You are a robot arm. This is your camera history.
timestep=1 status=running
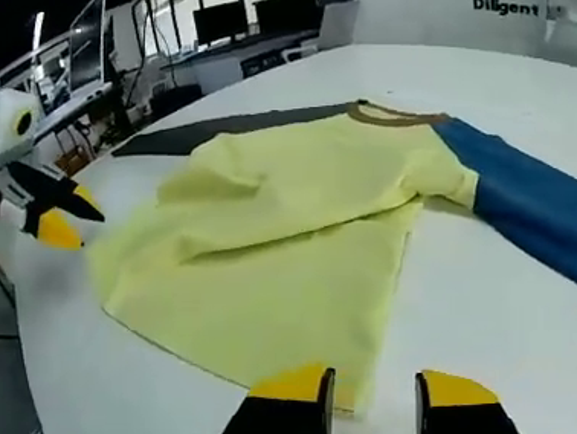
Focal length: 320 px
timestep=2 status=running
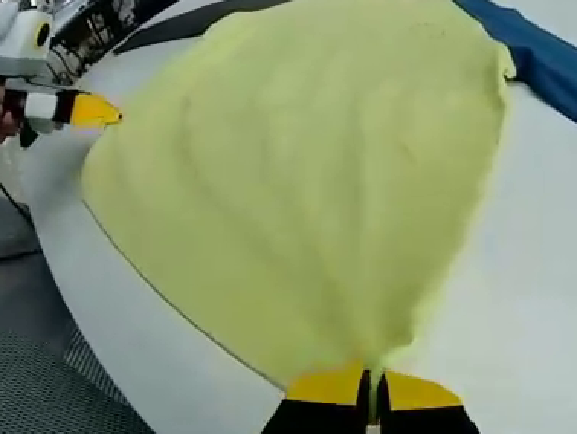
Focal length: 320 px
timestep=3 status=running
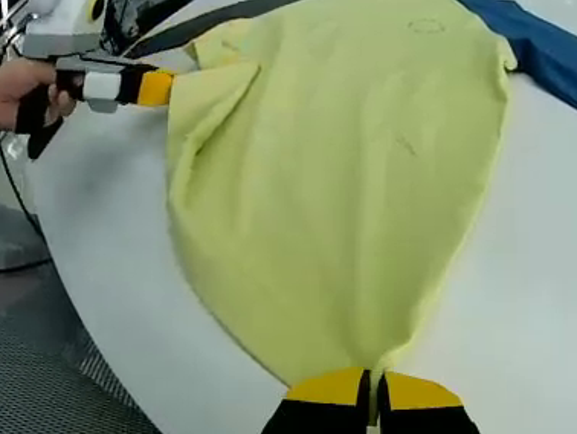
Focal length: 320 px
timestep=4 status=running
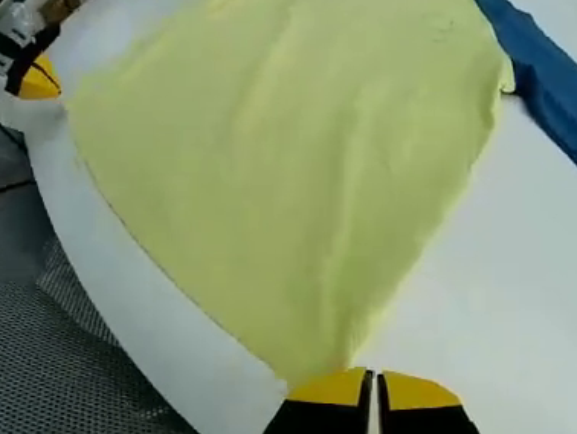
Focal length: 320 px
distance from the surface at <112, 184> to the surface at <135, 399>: 144 millimetres
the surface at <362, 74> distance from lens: 211 millimetres
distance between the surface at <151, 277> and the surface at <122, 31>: 319 millimetres
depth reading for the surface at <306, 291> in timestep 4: 159 millimetres
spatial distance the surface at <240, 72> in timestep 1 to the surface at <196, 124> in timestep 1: 1789 millimetres
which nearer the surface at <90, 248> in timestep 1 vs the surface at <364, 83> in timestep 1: the surface at <90, 248> in timestep 1
